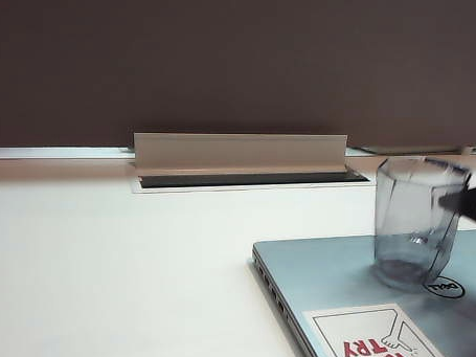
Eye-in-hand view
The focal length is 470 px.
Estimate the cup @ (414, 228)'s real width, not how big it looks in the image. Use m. about 0.075 meters
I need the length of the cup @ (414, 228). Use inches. about 5.1 inches
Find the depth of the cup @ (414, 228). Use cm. about 43.6 centimeters
